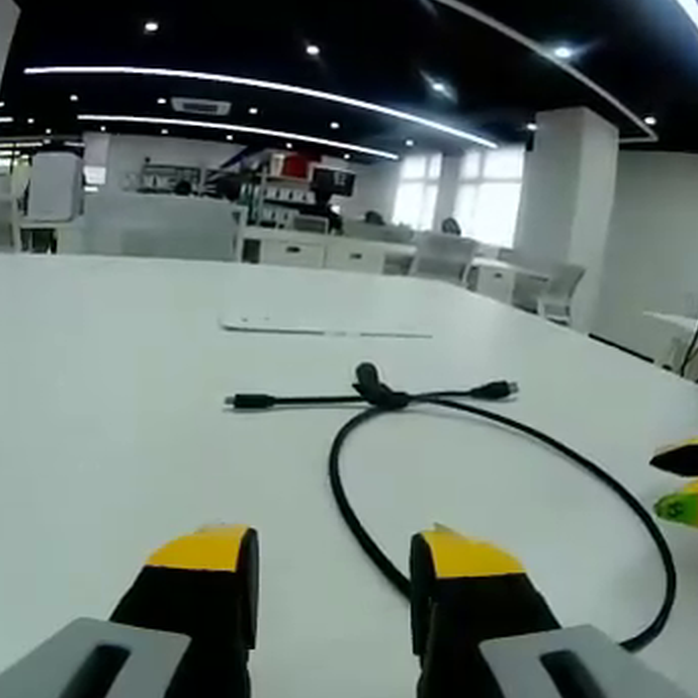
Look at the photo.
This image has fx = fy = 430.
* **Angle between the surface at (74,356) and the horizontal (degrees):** 0°
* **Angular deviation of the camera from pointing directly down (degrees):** 73°
